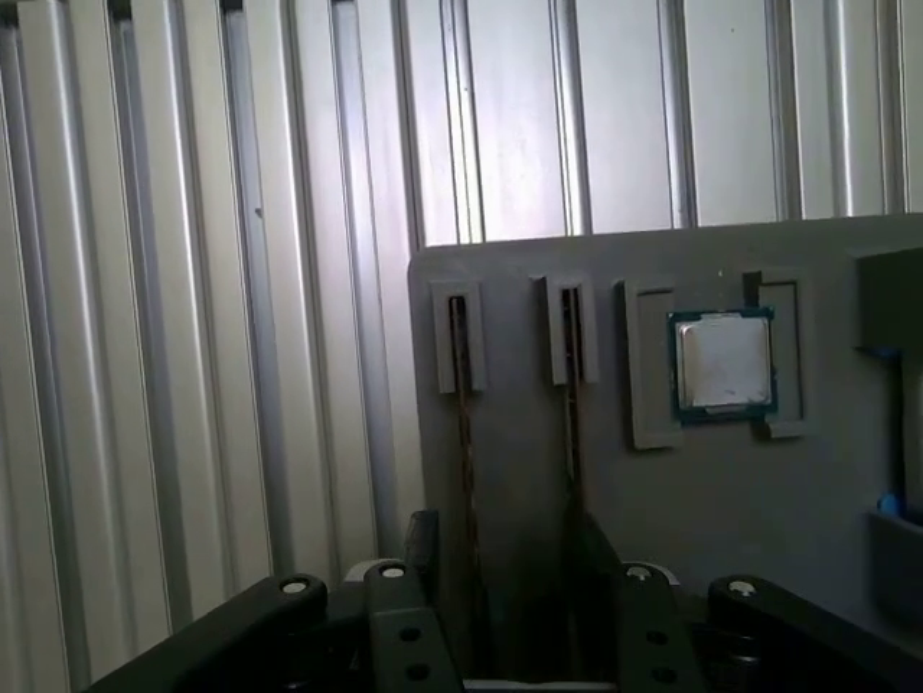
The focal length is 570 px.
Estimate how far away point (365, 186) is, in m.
0.21
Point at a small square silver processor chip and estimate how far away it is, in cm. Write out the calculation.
Pixel: (723, 347)
Opposite edges: (720, 314), (725, 410)
Span in pixels = √((725 − 720)² + (410 − 314)²) = 96 px
Real span ≈ 3.3 cm
Distance = focal length × real span / span in pixels = 570 × 3.3 / 96 = 19.6 cm
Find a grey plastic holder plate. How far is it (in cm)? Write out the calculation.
Pixel: (770, 497)
Opposite edges: (425, 462), (888, 434)
Span in pixels = √((888 − 425)² + (462 − 434)²) = 464 px
Real span ≈ 16.9 cm
Distance = focal length × real span / span in pixels = 570 × 16.9 / 464 = 20.8 cm
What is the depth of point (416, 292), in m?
0.20
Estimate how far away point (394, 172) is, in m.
0.21
